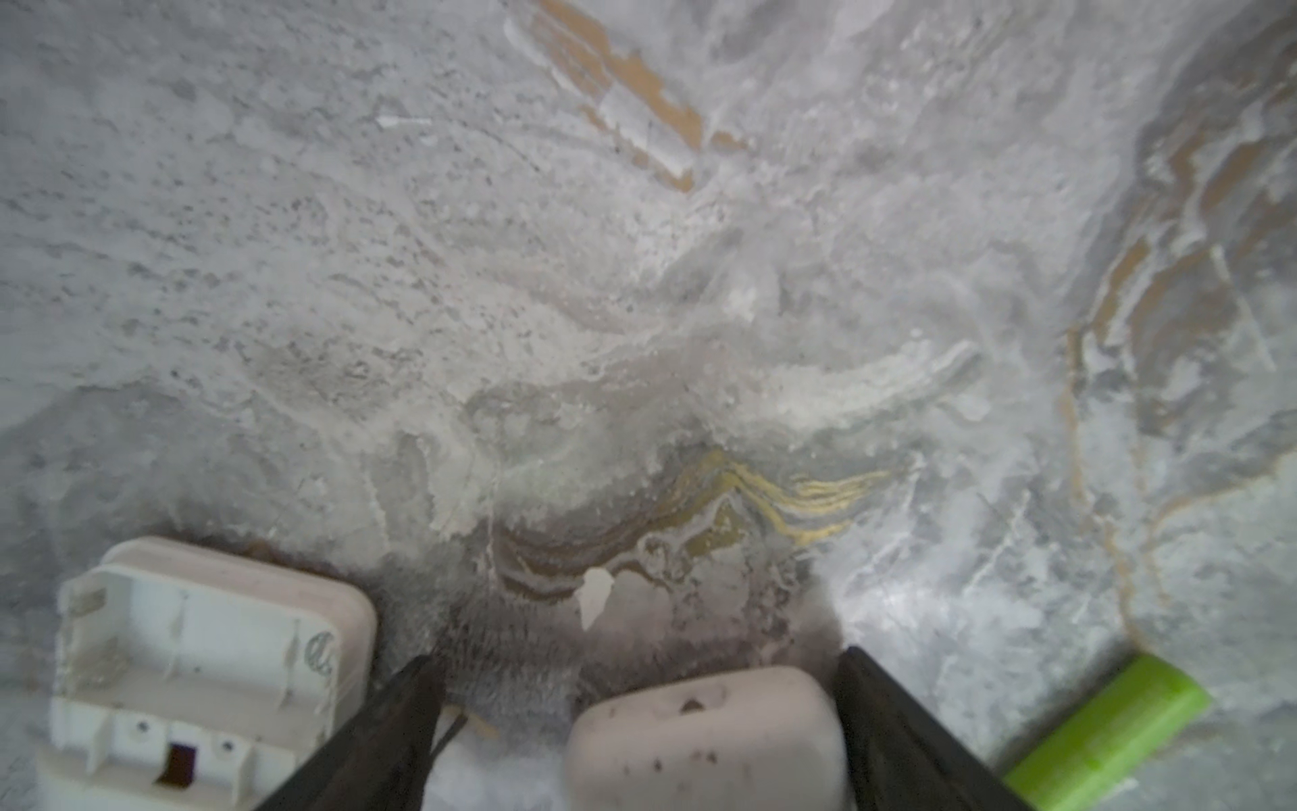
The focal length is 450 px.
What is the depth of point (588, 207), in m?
0.085
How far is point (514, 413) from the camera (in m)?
0.090
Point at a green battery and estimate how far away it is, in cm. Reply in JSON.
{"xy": [1150, 699], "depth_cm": 8.9}
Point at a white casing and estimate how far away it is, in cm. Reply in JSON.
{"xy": [731, 739], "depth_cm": 8.0}
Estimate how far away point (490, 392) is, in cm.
9.0
